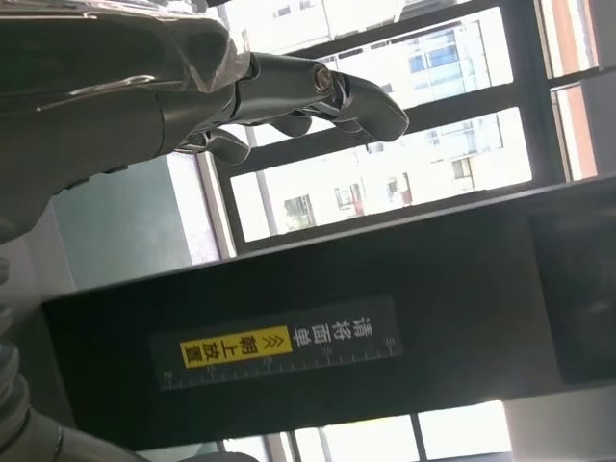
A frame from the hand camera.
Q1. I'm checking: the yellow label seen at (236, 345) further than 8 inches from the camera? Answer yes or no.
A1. yes

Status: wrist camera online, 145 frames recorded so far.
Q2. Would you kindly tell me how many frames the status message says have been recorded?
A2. The status message says 145 frames have been recorded.

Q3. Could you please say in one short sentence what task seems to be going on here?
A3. The robot seems to be working at a station for handling parcels with shipping labels.

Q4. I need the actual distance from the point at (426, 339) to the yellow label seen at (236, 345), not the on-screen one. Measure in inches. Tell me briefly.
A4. Approximately 6.1 inches.

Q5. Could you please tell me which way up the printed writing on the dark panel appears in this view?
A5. Upside down

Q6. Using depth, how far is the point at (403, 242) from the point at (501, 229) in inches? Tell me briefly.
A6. About 2.8 inches, straight-line.

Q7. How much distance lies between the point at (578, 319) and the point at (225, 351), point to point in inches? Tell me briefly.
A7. Estimated: 10.8 inches.

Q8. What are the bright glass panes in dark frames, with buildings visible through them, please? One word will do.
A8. Windows

